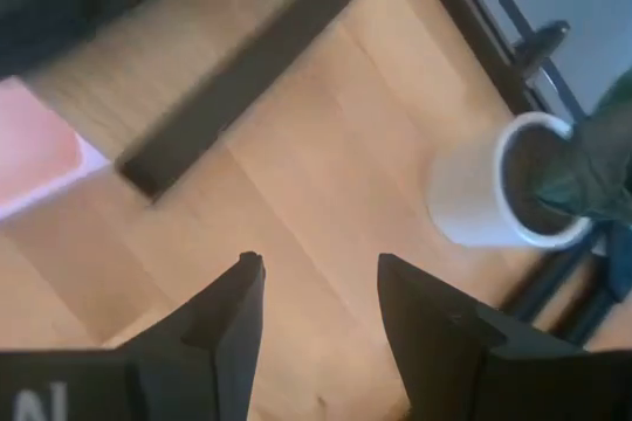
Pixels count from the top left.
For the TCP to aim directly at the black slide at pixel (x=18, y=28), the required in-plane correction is 0.171 meters to the left and 0.077 meters up.
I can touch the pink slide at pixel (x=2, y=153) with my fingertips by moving 0.179 meters to the left, 0.009 meters up and 0.119 meters forward.
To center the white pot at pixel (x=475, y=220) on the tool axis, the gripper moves 0.128 meters to the right and 0.054 meters down.
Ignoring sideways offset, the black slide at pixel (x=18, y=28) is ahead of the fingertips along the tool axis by 0.146 meters.
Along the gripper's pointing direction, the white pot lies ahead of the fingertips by 0.173 meters.
